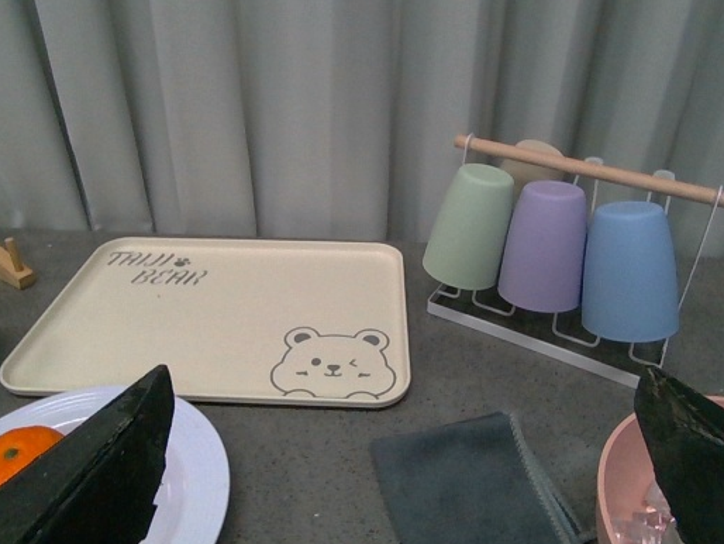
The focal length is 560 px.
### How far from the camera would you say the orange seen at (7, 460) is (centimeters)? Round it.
36 centimeters

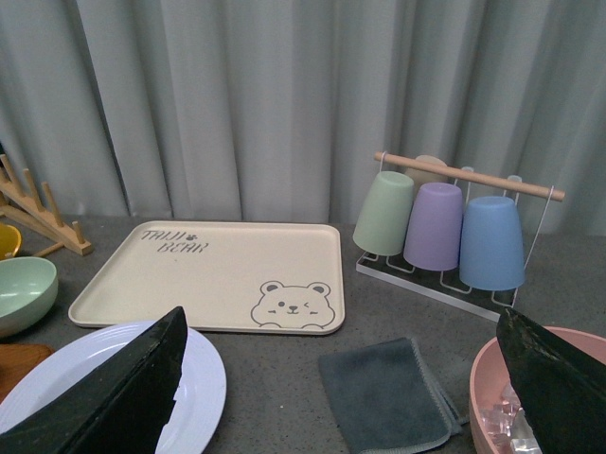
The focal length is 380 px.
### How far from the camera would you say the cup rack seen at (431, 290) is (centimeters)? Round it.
55 centimeters

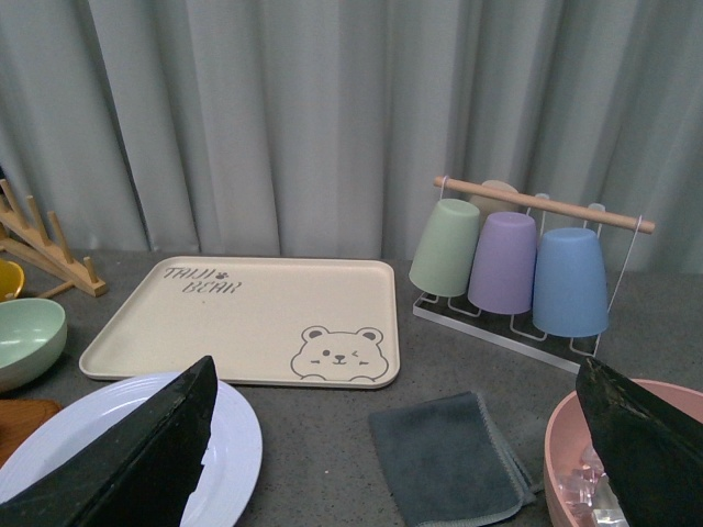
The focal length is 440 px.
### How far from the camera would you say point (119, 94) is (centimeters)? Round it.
61 centimeters

